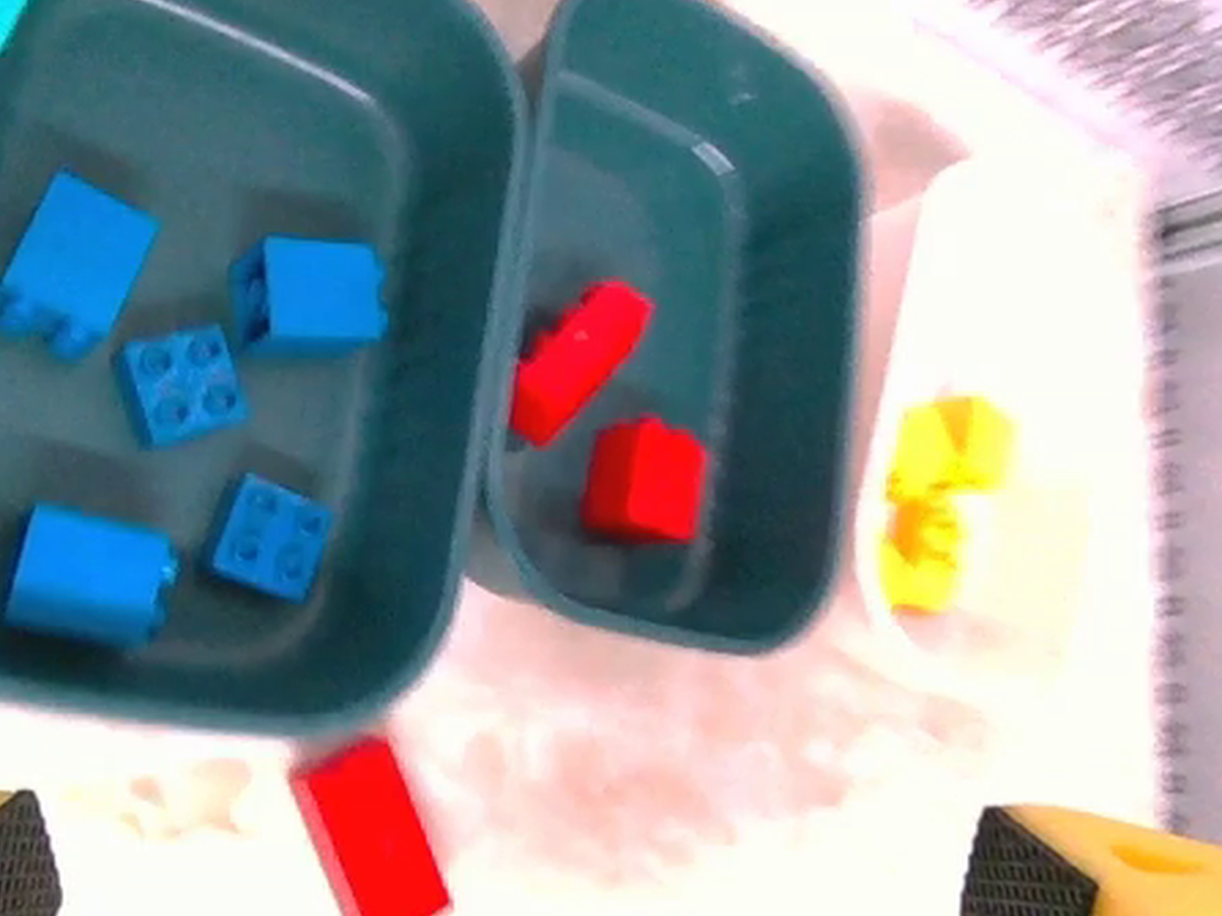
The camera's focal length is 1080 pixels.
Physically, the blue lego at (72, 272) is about 4.5 cm in length.
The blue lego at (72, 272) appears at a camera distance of 30.3 cm.
